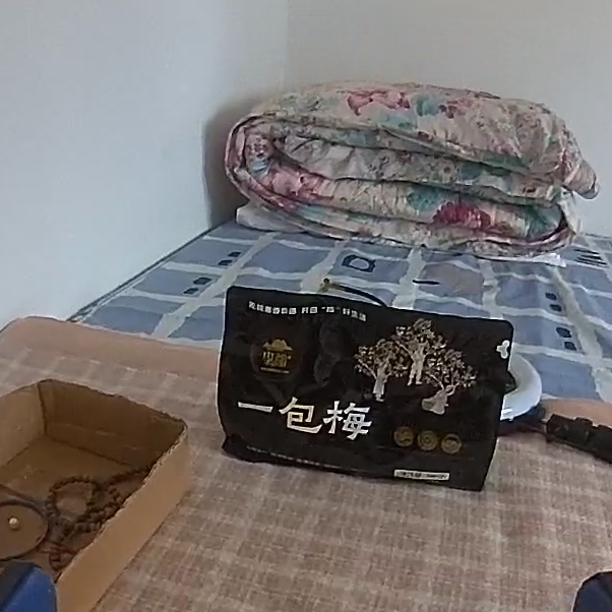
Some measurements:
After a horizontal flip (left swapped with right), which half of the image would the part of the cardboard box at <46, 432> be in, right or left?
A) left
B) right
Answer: B
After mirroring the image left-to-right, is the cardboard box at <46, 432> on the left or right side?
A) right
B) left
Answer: A
